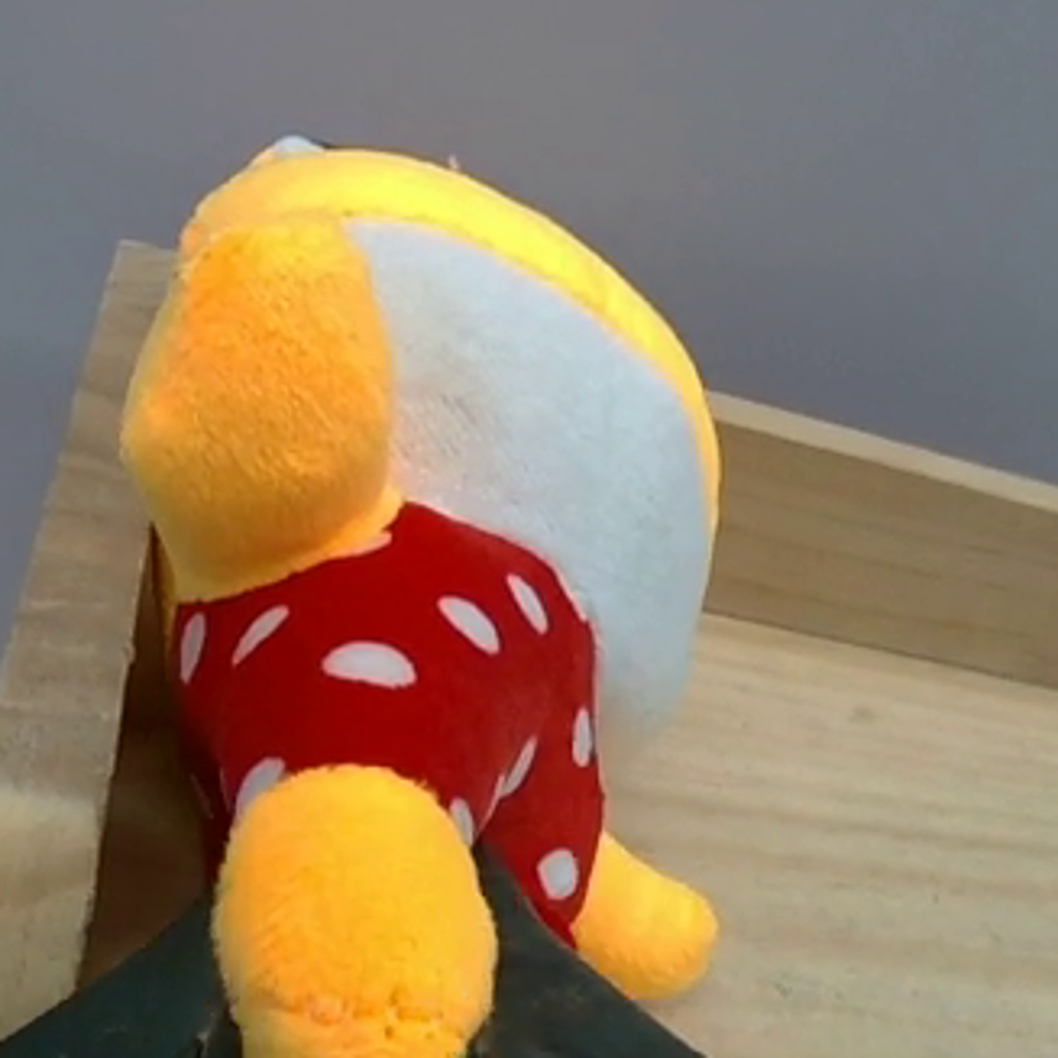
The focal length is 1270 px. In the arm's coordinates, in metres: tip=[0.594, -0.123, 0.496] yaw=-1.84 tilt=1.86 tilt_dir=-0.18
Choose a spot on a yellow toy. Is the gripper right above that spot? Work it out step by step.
Yellow toy: pixel (422, 448)
Spot straight below the gripper: (376, 845)
Error right in the image ≈ -0.005 m (as if seen from straight overhead; perspective puts the point's pixel right of the landing spot)
Error up in the image ≈ 0.035 m
Image right, in the arm's axes = (cos(yaw), sin(yaw)) = (cos(-1.84), sin(-1.84)) = (-0.266, -0.964)
Image up, in the arm's axes = (-sin(yaw), cos(yaw)) = (0.964, -0.266)
Move = error right * image right + error up * image up = -0.005 * (-0.266, -0.964) + 0.035 * (0.964, -0.266) = (0.035, -0.004) m
Target = tip + move = (0.594, -0.123) + (0.035, -0.004) = (0.629, -0.127) m
Distance to move = sqrt(0.035^2 + (-0.004)^2) = 0.035 m
Lined up (within 0.02 m)? 0.035 >= 0.02, so no
